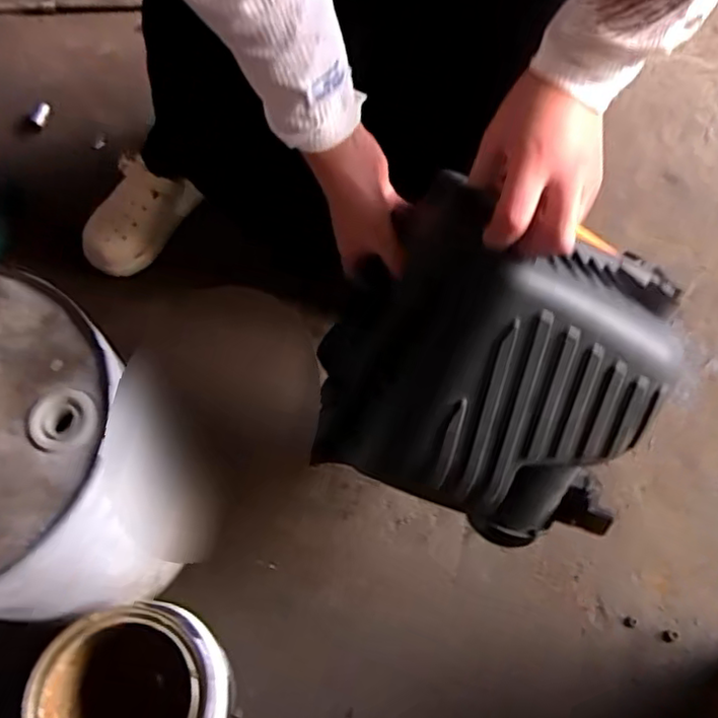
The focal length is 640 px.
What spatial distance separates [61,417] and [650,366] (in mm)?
442

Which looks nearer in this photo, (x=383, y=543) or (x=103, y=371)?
(x=103, y=371)

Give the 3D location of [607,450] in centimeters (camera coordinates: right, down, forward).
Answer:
(19.3, 7.2, 49.1)

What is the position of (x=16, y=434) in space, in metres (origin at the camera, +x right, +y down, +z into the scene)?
(-0.250, 0.055, 0.461)

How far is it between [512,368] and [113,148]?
0.84m

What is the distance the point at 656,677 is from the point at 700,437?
311mm

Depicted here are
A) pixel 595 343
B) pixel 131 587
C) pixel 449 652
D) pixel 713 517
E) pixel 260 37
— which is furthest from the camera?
pixel 713 517

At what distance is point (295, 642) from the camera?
0.70m

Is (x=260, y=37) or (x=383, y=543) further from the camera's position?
(x=383, y=543)

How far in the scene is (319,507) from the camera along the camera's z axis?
78.4 cm

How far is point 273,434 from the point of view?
841 millimetres

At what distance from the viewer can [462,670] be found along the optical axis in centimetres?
71.7

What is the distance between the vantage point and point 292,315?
0.90 meters

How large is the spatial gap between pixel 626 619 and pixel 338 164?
0.62 metres

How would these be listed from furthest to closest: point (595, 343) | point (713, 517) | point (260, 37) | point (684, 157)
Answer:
point (684, 157) > point (713, 517) > point (595, 343) > point (260, 37)

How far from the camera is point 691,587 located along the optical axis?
75.8cm

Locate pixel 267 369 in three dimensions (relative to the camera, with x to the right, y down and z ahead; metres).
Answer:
(-0.127, 0.015, 0.875)

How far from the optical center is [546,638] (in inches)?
28.73

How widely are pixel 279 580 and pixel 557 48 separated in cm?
60.0

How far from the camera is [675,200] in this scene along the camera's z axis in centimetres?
102.5

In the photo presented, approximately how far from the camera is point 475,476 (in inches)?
19.17

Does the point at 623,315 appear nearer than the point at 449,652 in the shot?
Yes

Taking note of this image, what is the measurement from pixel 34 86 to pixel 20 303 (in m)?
0.73
